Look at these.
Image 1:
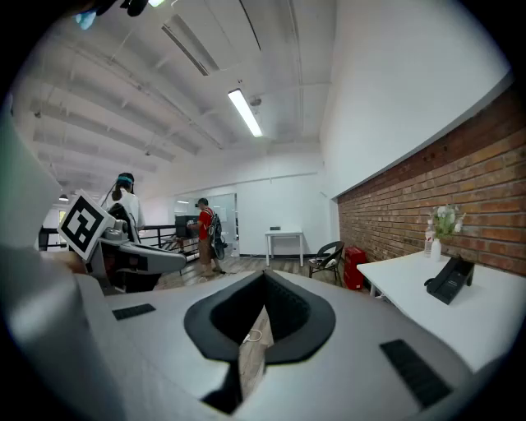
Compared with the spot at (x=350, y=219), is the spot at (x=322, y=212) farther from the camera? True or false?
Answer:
true
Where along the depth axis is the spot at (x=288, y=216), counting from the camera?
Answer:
The spot at (x=288, y=216) sits about 3.17 m away.
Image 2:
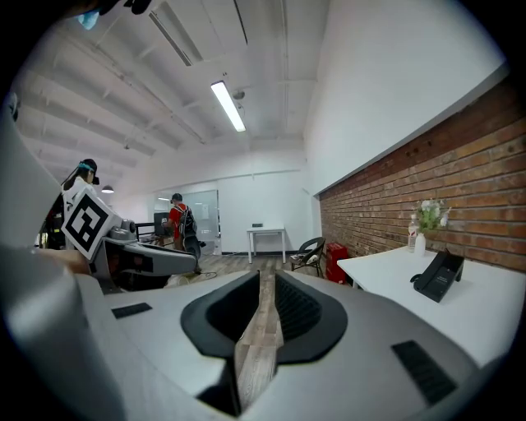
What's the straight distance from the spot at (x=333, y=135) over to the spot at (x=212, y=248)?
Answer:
I get 3.89 m.
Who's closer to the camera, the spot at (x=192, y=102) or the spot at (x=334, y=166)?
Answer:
Looks like the spot at (x=334, y=166).
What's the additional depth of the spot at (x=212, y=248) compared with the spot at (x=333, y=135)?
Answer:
My estimate is 2.07 m.
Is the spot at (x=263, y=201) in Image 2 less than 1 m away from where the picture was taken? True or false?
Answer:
false
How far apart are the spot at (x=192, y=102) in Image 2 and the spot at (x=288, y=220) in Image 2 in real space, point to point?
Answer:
About 3.49 m apart.
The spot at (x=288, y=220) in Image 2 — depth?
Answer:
Somewhere near 3.09 m.
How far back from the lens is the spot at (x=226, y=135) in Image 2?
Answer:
The spot at (x=226, y=135) in Image 2 sits about 3.34 m away.
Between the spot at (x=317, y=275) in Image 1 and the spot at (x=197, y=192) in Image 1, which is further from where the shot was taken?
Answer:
The more distant is the spot at (x=197, y=192) in Image 1.
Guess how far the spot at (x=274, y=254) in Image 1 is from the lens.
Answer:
3.14 m or so.
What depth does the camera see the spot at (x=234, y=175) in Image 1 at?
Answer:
Estimated at 3.68 m.
